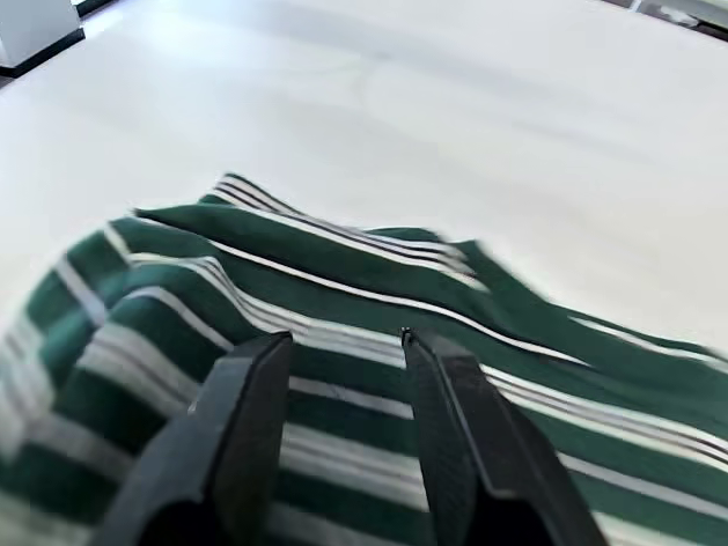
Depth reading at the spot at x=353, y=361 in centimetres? 11.9
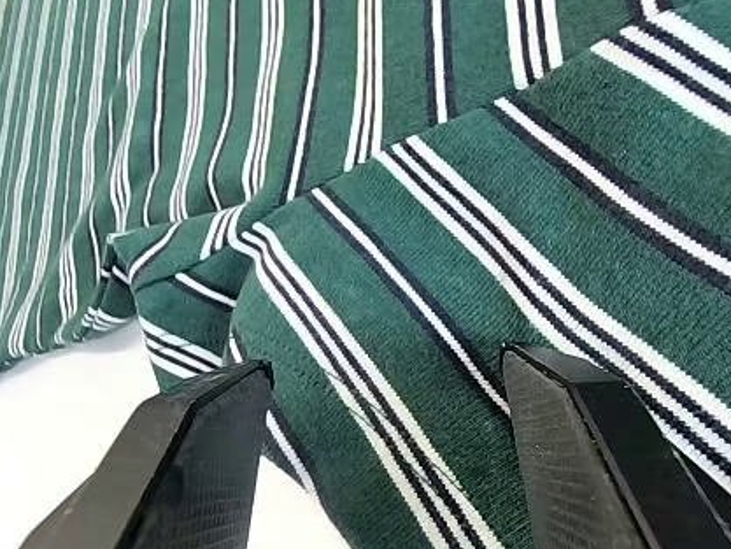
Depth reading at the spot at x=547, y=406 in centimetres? 7.4
